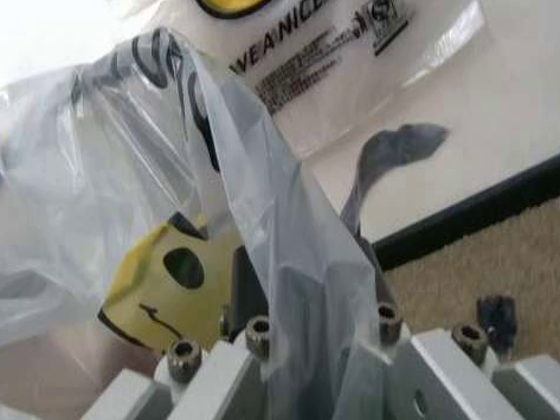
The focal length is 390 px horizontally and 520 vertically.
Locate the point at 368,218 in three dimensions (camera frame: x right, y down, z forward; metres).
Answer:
(0.125, 0.009, 0.555)

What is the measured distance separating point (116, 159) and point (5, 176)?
52mm

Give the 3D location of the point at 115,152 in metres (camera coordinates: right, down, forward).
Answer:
(-0.065, -0.017, 0.147)

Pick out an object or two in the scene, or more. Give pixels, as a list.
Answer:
- garbage bag (114, 180)

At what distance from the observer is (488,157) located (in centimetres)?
48.9

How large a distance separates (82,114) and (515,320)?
1.637ft

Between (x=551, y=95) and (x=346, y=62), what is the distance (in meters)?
0.230

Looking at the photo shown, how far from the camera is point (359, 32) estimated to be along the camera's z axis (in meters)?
0.395

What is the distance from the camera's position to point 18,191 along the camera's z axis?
0.154m

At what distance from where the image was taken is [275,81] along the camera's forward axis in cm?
43.1

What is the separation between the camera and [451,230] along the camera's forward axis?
549 millimetres

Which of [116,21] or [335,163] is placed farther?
[335,163]

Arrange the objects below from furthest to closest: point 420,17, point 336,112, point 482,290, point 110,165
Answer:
point 482,290 > point 336,112 > point 420,17 > point 110,165

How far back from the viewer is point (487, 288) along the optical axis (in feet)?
1.681

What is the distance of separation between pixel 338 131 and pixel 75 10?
0.321 metres

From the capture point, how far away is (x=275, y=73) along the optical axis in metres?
0.426

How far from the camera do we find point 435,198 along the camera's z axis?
0.528 meters

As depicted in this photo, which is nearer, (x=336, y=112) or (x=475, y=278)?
(x=336, y=112)
